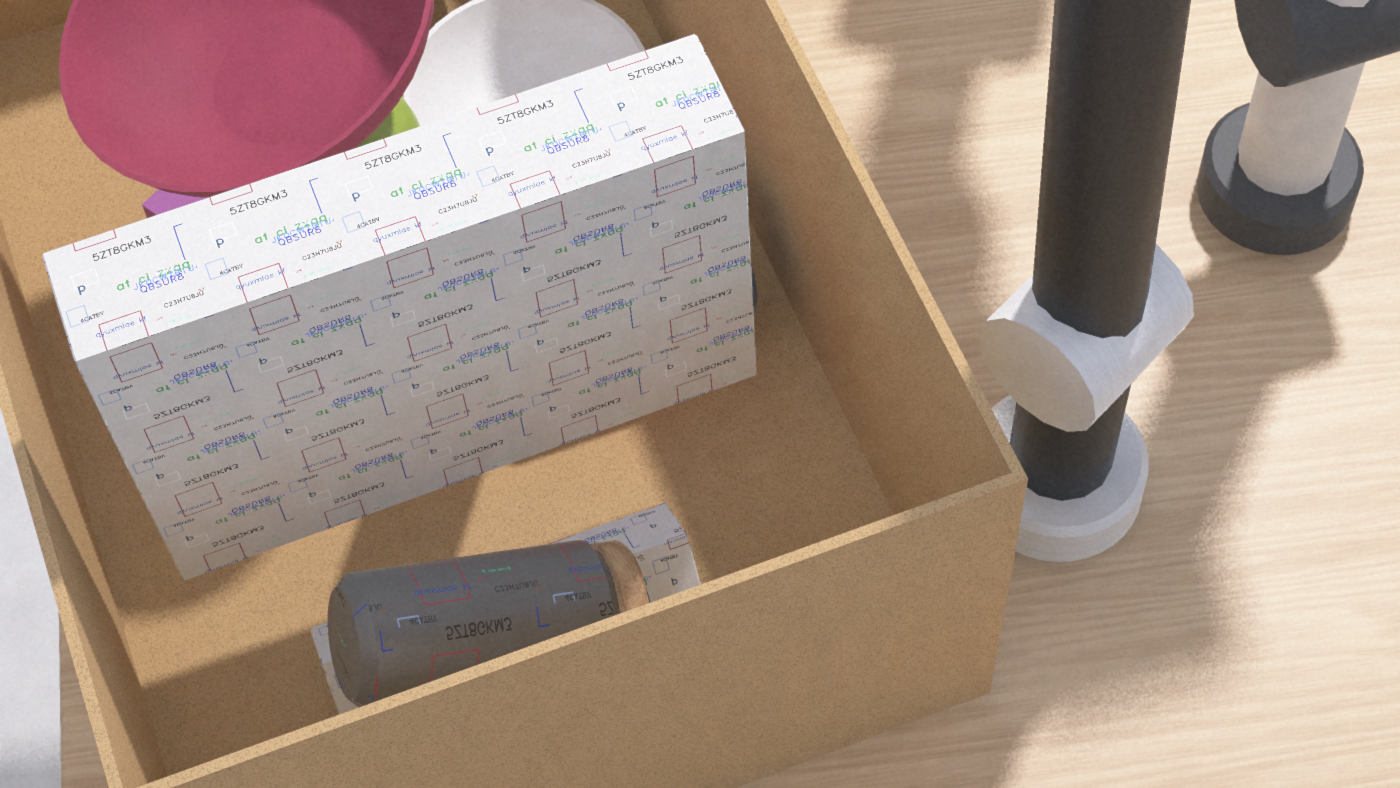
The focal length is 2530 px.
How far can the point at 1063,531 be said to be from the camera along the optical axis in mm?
1274

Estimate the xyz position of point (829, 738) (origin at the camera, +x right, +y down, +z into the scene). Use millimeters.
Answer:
(63, 168, 1235)

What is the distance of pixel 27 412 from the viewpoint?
3.836 feet

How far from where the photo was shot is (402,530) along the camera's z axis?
51.86 inches

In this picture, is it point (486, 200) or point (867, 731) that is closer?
point (486, 200)

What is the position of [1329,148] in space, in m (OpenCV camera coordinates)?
(0.335, -0.131, 1.347)

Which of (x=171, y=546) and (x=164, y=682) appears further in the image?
(x=164, y=682)

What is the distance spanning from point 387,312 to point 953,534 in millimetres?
261

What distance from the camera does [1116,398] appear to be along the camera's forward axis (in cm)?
118.0

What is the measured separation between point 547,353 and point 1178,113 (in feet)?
1.57

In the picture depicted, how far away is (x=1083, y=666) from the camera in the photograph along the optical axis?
127.2 centimetres

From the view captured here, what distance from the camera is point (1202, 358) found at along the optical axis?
53.66 inches

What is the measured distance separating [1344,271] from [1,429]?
1.29 m

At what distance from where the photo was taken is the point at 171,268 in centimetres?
103.7

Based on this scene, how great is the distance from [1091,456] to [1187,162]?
259 mm

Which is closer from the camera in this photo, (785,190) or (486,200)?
(486,200)

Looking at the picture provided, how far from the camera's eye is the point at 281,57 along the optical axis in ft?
4.19
